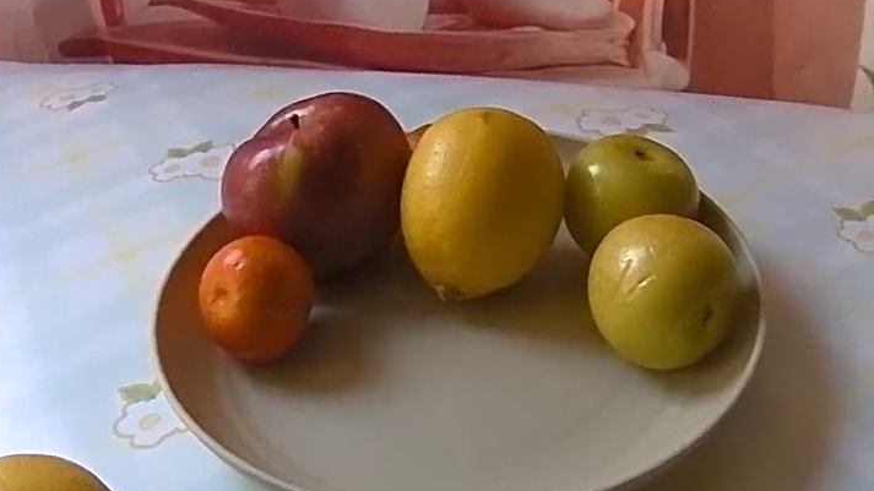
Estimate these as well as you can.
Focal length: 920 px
> How wide must the gripper open to fit around the orange fruit @ column 253, row 292?
Options: 3.8 centimeters | 1.2 centimeters | 2.2 centimeters
3.8 centimeters
> Which is farther out, the green round fruit @ column 661, row 276 or the apple @ column 320, row 176?
Options: the green round fruit | the apple
the apple
